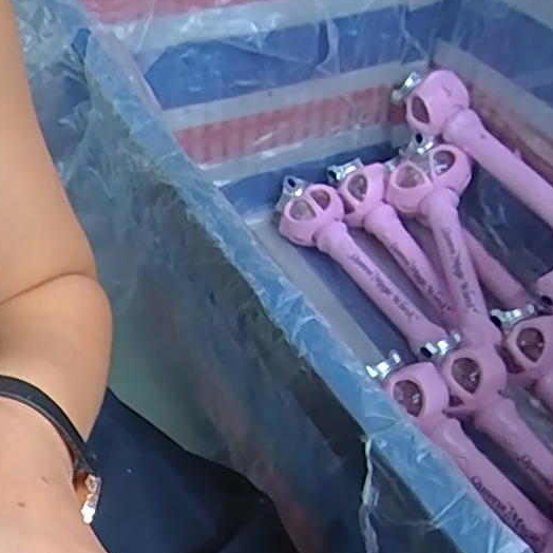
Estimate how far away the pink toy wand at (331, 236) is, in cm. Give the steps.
Endpoints: (282, 189), (446, 334)
Physical span ≈ 31.6 cm
Span in the image = √((446 − 282)² + (334 − 189)²) = 219 px
Focal length ≈ 630 px
Depth = focal length × physical span / span in the image = 630 × 31.6 / 219 = 90.9 cm
